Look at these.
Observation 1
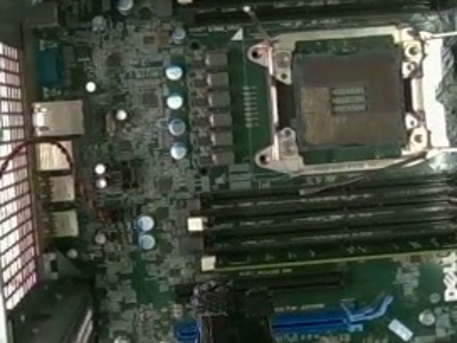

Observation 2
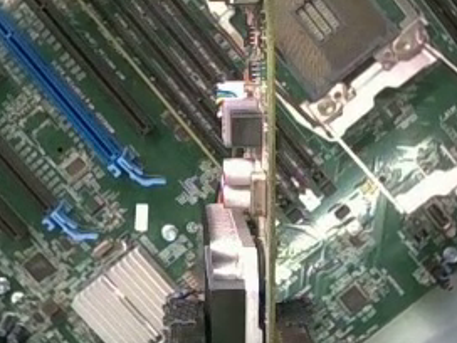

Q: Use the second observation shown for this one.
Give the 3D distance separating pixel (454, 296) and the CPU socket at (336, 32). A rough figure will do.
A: Just about 156 mm.
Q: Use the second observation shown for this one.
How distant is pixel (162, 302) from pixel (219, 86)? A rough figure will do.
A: I get 110 mm.
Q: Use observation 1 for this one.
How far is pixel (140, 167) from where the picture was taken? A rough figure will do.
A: Somewhere near 350 mm.
